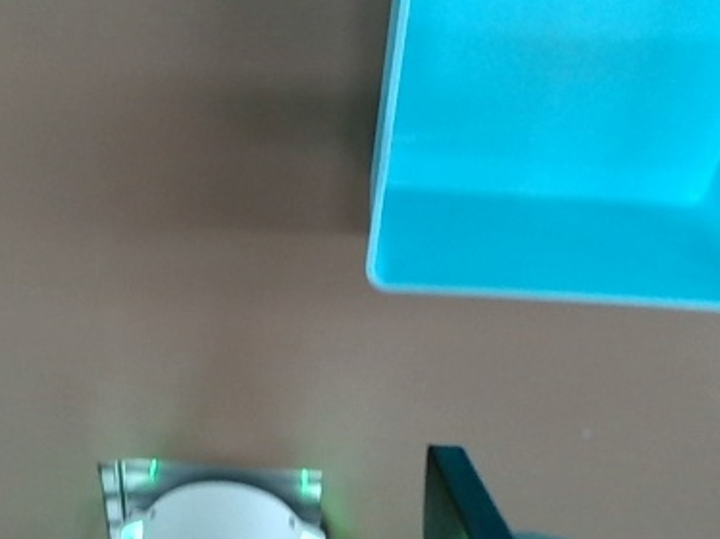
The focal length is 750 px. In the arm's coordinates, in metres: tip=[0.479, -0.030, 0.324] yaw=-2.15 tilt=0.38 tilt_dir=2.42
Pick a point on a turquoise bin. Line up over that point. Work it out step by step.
Turquoise bin: at (628, 114)
Spot straight below the gripper: (269, 39)
Gap right in the picture: about 0.222 m
Gap up in the picture: about -0.044 m
Picture right, in the arm's axes = (cos(yaw), sin(yaw)) = (cos(-2.15), sin(-2.15)) = (-0.547, -0.837)
Picture up, in the arm's axes = (-sin(yaw), cos(yaw)) = (0.837, -0.547)
Move = gap right * picture right + gap up * picture up = 0.222 * (-0.547, -0.837) + (-0.044) * (0.837, -0.547) = (-0.158, -0.162) m
Target = tip + move = (0.479, -0.030) + (-0.158, -0.162) = (0.321, -0.192) m
Length of the move = sqrt((-0.158)^2 + (-0.162)^2) = 0.226 m
Already lined up (within 0.02 m)? 0.226 >= 0.02, so no
